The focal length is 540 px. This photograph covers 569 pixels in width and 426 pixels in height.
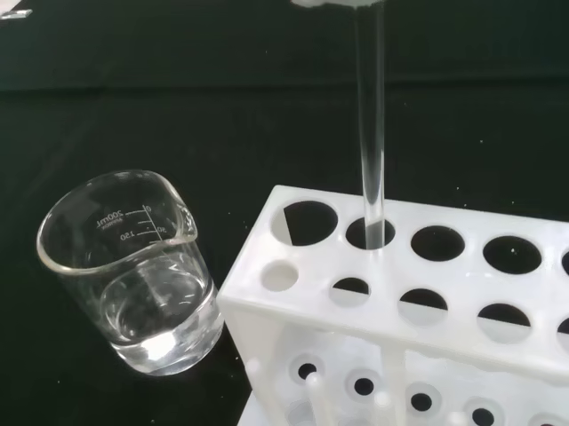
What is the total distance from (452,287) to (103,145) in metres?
0.352

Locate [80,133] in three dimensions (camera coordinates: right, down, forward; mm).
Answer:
(-185, -72, 490)

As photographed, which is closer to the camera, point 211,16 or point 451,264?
point 451,264

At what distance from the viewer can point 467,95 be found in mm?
440

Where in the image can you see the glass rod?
(370, 141)

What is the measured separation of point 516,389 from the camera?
266mm

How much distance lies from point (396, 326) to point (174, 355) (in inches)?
5.45

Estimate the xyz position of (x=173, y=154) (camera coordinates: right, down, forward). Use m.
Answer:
(-0.093, -0.049, 0.447)

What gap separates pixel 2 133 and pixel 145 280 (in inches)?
12.90

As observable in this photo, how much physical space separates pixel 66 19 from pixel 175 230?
0.497 metres

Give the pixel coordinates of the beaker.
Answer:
[133, 271]

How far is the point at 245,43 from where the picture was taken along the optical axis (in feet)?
1.835

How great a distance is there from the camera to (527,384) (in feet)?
0.876

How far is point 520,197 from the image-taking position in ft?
1.168

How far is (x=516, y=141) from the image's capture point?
0.394 metres

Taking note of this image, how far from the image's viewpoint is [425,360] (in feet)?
0.930

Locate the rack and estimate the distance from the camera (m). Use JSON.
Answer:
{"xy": [400, 307], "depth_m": 0.211}

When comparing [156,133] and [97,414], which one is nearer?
[97,414]

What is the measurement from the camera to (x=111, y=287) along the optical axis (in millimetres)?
252

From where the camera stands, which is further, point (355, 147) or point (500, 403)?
point (355, 147)
